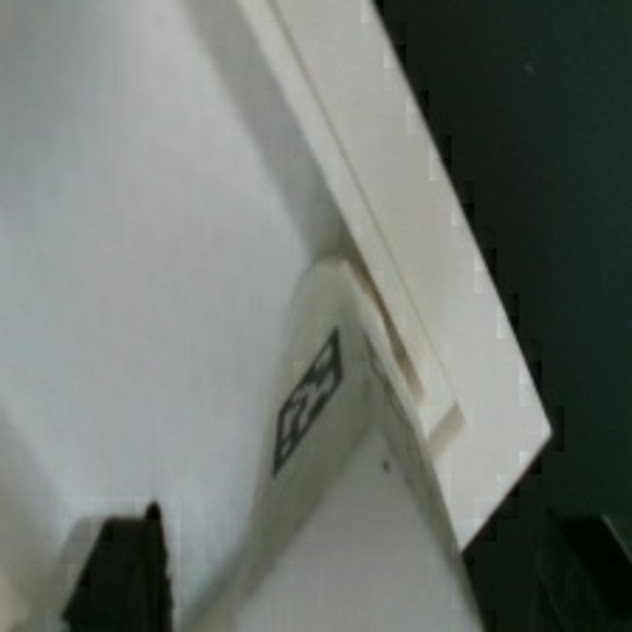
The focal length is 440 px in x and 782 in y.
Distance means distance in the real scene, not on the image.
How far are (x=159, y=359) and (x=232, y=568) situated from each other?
0.054 metres

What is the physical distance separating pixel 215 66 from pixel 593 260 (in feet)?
0.464

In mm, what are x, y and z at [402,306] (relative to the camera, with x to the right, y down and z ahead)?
(25, -1, 136)

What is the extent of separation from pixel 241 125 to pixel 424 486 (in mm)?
99

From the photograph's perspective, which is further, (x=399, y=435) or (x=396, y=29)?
(x=396, y=29)

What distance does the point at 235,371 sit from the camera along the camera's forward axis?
0.164 m

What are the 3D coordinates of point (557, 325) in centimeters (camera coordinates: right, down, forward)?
(8.9, 0.3, 16.8)

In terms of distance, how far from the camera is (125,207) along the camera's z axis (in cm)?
15.4

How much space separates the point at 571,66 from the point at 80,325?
7.07 inches

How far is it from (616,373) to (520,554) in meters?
0.054

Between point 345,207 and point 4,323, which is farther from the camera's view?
point 4,323

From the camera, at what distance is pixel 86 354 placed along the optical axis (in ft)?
0.526

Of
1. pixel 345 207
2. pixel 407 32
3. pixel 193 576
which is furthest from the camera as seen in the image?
pixel 193 576

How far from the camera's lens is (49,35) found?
0.475 feet

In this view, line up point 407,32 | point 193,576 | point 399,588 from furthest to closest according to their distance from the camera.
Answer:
point 193,576 → point 407,32 → point 399,588

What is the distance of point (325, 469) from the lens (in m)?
0.077

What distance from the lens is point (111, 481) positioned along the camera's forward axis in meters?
0.168

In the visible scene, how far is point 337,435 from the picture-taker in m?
0.081

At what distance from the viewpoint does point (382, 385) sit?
8.7 cm

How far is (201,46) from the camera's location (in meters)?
0.147

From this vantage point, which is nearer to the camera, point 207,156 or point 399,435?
point 399,435

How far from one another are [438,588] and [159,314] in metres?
0.117

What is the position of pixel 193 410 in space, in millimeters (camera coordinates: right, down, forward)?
(-47, 21, 165)
